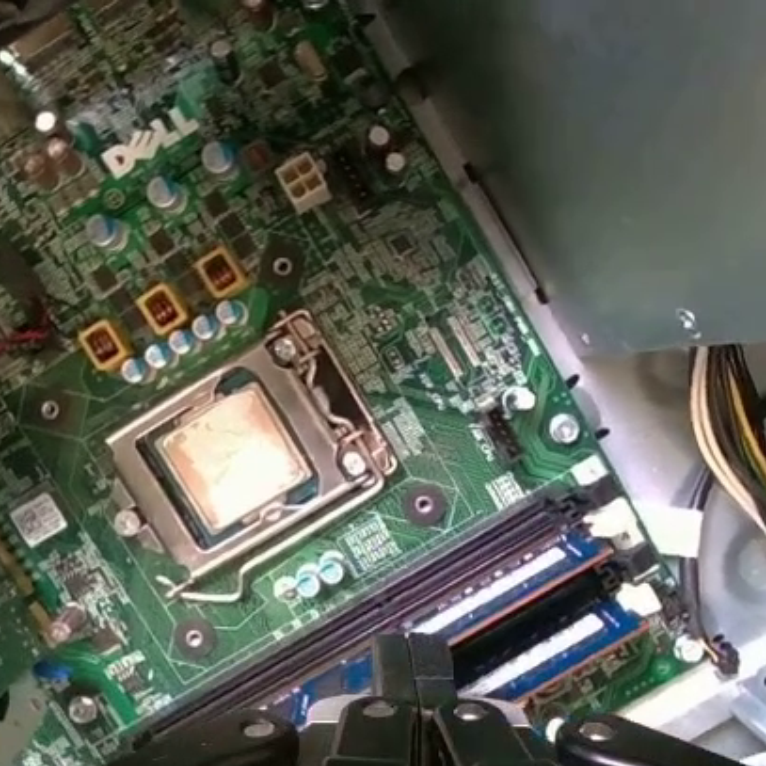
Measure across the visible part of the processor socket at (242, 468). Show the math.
Real size ~ 7.2 cm
Edges: (139, 539), (356, 392)
Size in the image = sqrt((356 - 139)**2 + (539 - 392)**2) = 262 px
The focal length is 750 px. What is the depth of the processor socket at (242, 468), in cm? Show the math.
Depth = focal length * real size / size in the image = 750 * 7.2 / 262 = 20.6 cm
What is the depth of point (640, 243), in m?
0.137
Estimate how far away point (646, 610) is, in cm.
18.7
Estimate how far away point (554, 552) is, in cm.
19.0
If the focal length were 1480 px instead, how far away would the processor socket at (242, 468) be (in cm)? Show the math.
Depth = focal length * real size / size in the image = 1480 * 7.2 / 262 = 40.7 cm
